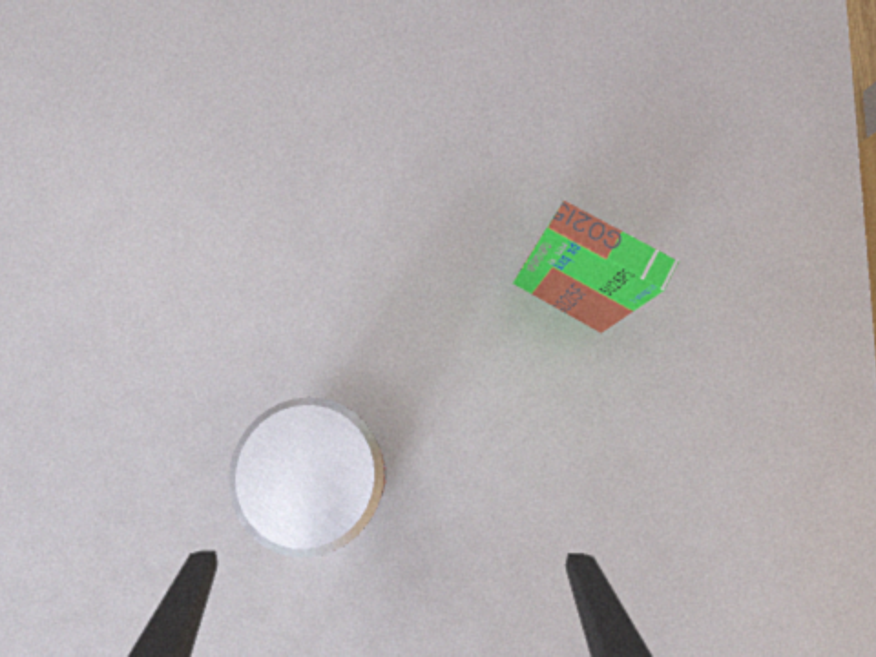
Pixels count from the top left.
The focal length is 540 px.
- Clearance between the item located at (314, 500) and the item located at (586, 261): 144 mm
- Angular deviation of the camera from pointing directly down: 16°
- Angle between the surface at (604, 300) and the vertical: 0°
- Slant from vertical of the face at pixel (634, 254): 90°
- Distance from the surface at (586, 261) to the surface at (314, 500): 193 mm
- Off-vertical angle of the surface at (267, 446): 90°
